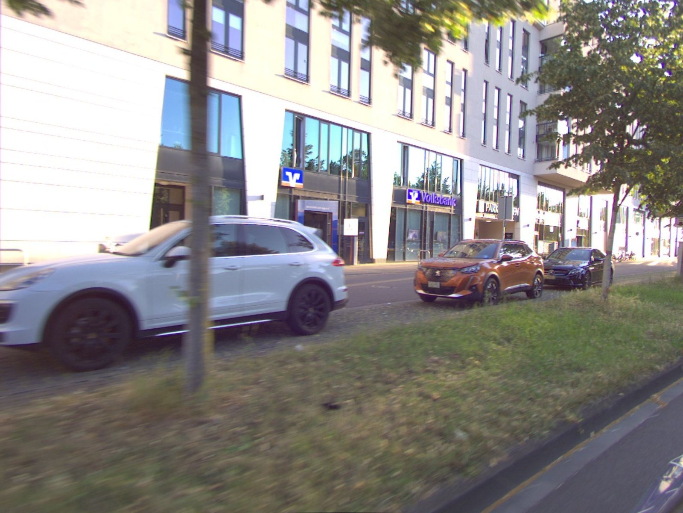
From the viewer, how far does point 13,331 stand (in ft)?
13.3

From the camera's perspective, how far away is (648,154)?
8.01 m

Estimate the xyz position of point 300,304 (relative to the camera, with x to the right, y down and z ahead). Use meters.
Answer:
(-0.60, 0.68, 6.19)

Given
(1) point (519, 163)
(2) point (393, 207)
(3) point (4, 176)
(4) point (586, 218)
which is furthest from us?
(4) point (586, 218)

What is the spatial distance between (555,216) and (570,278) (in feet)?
98.1

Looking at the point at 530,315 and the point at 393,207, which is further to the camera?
the point at 393,207

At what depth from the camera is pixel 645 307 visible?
865 centimetres

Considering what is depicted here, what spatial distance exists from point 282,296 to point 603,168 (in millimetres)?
8344

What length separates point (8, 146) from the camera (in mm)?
12479

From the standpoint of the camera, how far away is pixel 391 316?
26.3 feet

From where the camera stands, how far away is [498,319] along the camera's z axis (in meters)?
6.86

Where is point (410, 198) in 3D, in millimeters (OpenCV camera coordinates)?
(4165, -3352, 25336)

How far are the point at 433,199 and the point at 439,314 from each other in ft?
66.4

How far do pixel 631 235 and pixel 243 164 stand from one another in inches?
2382

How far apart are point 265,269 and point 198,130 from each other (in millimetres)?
2904

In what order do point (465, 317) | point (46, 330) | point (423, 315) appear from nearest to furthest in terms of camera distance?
point (46, 330) → point (465, 317) → point (423, 315)

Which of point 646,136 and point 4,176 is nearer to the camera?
point 646,136

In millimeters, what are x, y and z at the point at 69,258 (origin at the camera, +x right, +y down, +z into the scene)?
(-3087, 25, 4822)

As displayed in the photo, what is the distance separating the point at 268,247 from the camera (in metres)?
5.98

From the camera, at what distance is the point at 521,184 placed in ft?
116

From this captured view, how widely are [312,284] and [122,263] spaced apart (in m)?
2.62

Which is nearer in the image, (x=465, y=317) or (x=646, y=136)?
(x=465, y=317)

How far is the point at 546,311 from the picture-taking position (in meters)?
7.70
